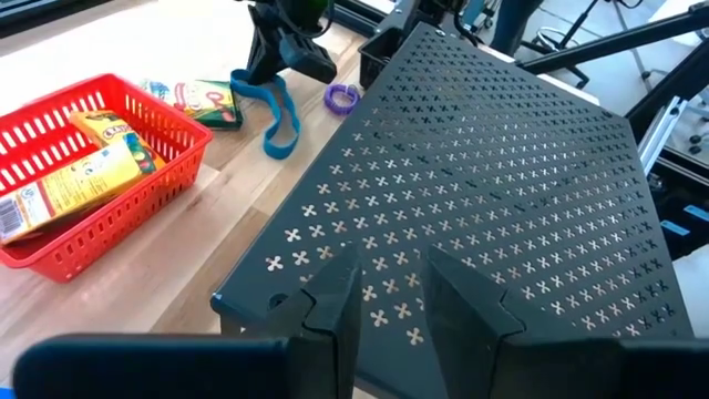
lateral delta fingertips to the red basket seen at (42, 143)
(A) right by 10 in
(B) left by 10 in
B
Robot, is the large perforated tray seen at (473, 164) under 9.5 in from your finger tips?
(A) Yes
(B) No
A
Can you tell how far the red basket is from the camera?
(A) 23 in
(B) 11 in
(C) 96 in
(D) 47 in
B
